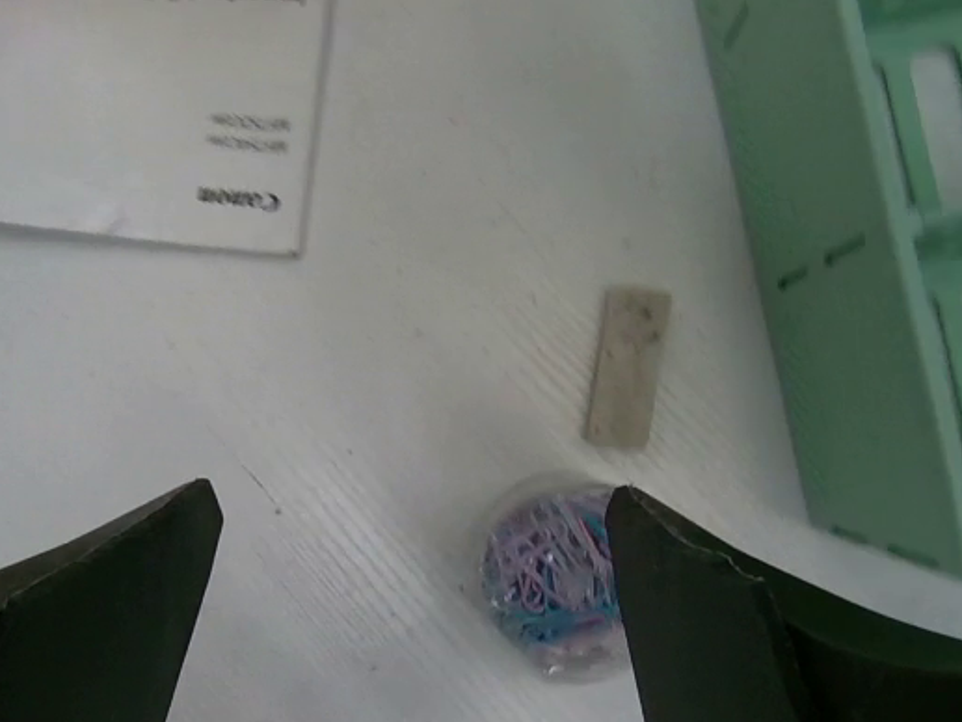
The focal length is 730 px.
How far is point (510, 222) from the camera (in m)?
0.255
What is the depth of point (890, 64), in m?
0.237
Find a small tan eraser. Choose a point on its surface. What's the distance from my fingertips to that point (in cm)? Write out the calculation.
Where the fingertips would meet: at (410, 501), depth ≈ 14.9 cm
Small tan eraser: at (629, 352), depth ≈ 24.1 cm
Ahead = object depth - fingertip depth = 24.1 - 14.9 = 9.2 cm
Right of the fingertips ≈ 6.9 cm
Down from the fingertips ≈ -3.9 cm
Distance = sqrt(ahead^2 + right^2 + down^2) = sqrt(9.2^2 + 6.9^2 + (-3.9)^2) = 12.1 cm
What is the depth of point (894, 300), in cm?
16.6
